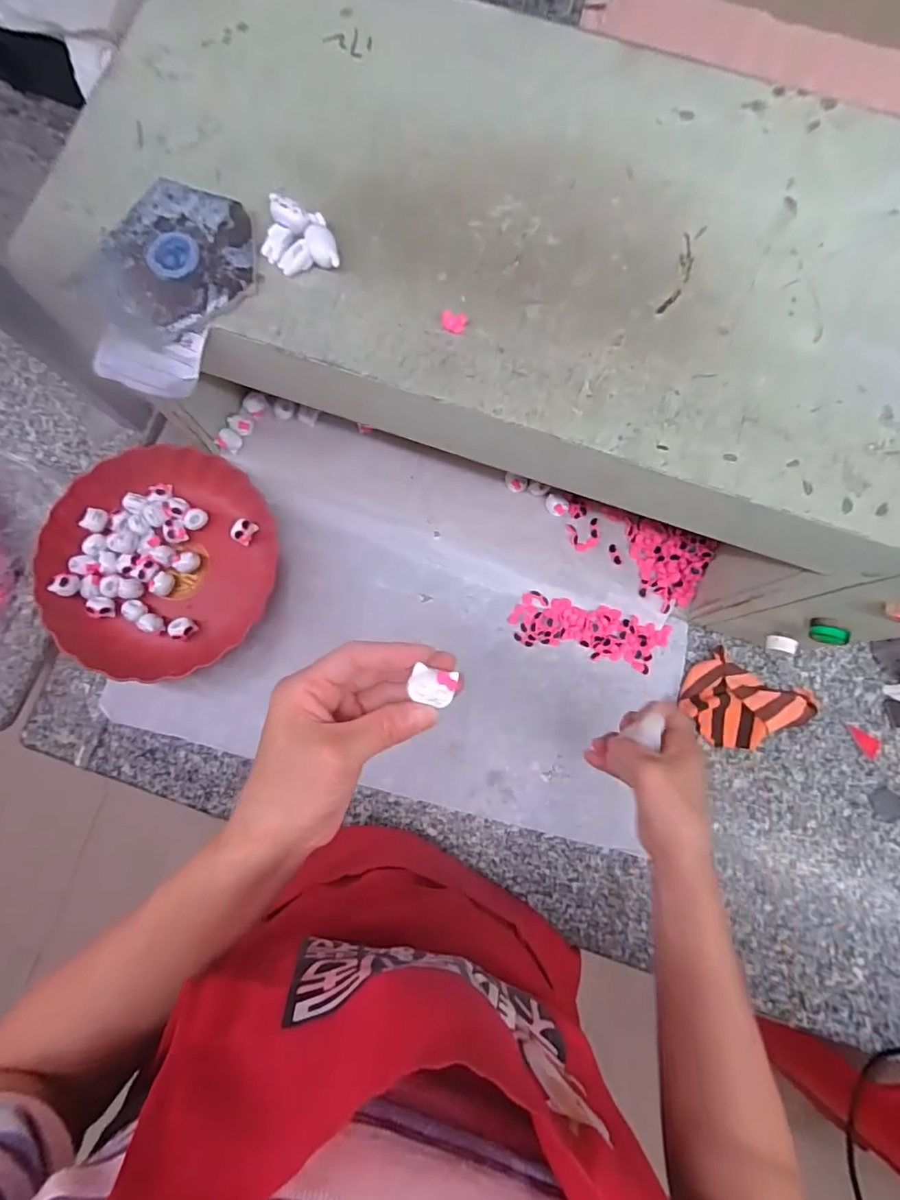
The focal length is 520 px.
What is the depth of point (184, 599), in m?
0.54
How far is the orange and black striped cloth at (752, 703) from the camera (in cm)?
55.0
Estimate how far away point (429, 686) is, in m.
0.28
